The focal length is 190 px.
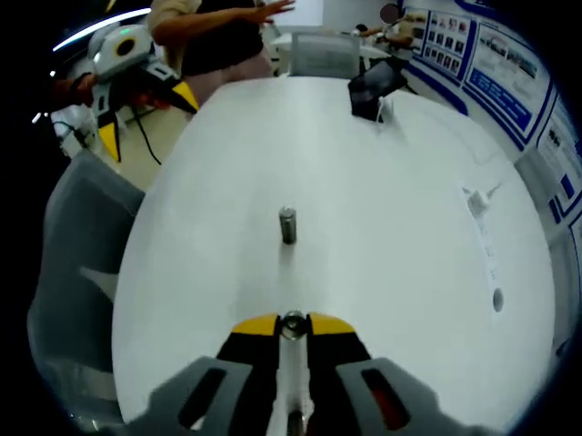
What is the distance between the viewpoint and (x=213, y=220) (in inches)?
9.02

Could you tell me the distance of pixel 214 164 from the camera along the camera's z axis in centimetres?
27.9

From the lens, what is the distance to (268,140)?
305 mm

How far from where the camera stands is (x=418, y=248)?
0.204m

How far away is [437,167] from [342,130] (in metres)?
0.202

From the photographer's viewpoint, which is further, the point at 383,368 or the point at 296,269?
the point at 296,269

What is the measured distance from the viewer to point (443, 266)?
0.190m

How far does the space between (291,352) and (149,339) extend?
17.4 cm

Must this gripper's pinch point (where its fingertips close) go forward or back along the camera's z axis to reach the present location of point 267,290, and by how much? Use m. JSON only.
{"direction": "forward", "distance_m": 0.062}

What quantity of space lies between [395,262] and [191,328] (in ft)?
0.794

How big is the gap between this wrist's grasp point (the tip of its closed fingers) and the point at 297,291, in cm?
6.2

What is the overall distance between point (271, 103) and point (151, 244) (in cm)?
38.7

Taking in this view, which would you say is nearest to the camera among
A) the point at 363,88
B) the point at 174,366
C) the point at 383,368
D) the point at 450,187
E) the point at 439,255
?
the point at 383,368

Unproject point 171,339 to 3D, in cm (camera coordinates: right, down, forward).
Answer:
(-13.9, 13.0, 15.5)

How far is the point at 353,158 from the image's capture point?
280mm

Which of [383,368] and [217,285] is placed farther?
[217,285]

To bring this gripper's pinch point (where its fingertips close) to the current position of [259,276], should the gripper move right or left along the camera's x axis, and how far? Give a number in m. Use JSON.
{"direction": "left", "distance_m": 0.040}

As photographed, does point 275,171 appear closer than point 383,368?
No

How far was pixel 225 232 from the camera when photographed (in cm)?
22.0

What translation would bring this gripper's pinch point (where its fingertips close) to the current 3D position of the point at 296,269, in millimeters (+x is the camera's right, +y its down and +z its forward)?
(-2, -15, 73)

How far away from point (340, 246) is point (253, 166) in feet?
0.563

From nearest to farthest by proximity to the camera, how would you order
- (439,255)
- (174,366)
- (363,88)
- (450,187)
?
(174,366), (439,255), (450,187), (363,88)

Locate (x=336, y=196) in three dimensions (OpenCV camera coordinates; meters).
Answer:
(0.055, -0.037, 0.243)

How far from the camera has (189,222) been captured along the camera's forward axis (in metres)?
0.229

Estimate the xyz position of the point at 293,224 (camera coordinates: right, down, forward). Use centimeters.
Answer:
(-0.1, 0.0, 17.7)

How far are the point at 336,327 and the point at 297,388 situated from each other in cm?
12.3

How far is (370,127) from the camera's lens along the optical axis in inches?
12.98
